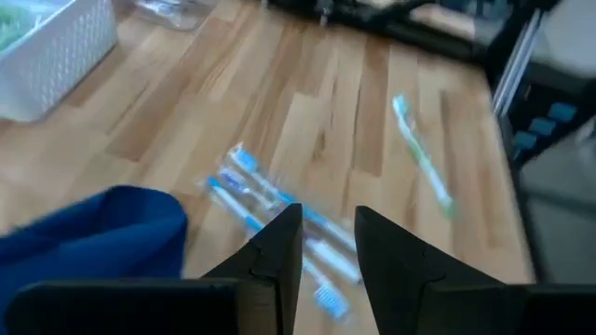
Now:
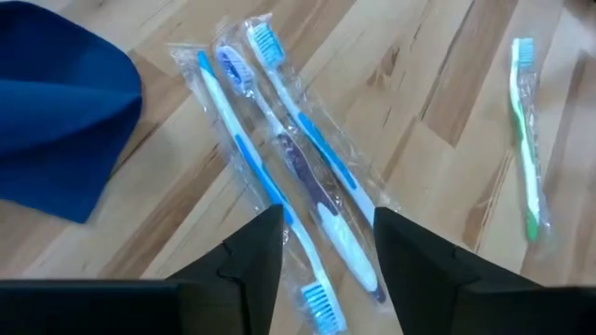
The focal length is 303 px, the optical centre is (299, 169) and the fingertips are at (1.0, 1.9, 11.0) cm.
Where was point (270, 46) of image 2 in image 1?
[248, 160]
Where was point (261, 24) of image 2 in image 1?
[238, 150]
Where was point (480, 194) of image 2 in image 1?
[408, 199]
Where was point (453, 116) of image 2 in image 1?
[373, 159]
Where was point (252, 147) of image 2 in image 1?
[258, 220]
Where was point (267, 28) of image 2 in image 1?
[243, 150]
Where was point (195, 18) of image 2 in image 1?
[200, 159]
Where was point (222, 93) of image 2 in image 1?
[230, 196]
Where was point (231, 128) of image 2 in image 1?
[242, 214]
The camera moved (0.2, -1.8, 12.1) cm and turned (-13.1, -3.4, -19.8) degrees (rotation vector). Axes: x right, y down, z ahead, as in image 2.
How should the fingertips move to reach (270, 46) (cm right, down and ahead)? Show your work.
In image 1: (248, 160)
Lens distortion: small
With the camera's turn undone = (248, 160) rotated by (13.1, 3.4, 19.8) degrees = (283, 76)
Shift in y = 76 - 46 = 30 px
Pixels from centre = 76 - 169 = -93 px
Depth = (focal length * move down - pixels from centre * move ahead) / shift = (303 * (-1.8) - (-93) * 12.1) / 30 = (-545.4 - (-1125.3)) / 30 = 579.9 / 30 = 19.3 cm
Right of the camera = (x - centre x) * depth / focal length = (270 - 299) * 19.3 / 303 = -1.8 cm
Down from the camera = (y - centre y) * depth / focal length = (46 - 169) * 19.3 / 303 = -7.8 cm
Offset = (right, down, depth) - fingertips = (-1.8, -7.8, 19.3) - (1.0, 1.9, 11.0) = (-2.8, -9.7, 8.3) cm
If I closed now, would that point be between the fingertips? no
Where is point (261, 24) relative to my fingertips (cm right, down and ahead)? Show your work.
In image 1: (238, 150)
Lens distortion: small
With the camera's turn undone = (238, 150) rotated by (13.1, 3.4, 19.8) degrees = (276, 62)
Shift in y = 62 - 24 = 38 px
Pixels from centre = 62 - 169 = -107 px
Depth = (focal length * move down - pixels from centre * move ahead) / shift = (303 * (-1.8) - (-107) * 12.1) / 38 = (-545.4 - (-1294.7)) / 38 = 749.3 / 38 = 19.7 cm
Right of the camera = (x - centre x) * depth / focal length = (261 - 299) * 19.7 / 303 = -2.5 cm
Down from the camera = (y - centre y) * depth / focal length = (24 - 169) * 19.7 / 303 = -9.4 cm
Offset = (right, down, depth) - fingertips = (-2.5, -9.4, 19.7) - (1.0, 1.9, 11.0) = (-3.5, -11.3, 8.7) cm
If I closed now, would that point be between the fingertips? no
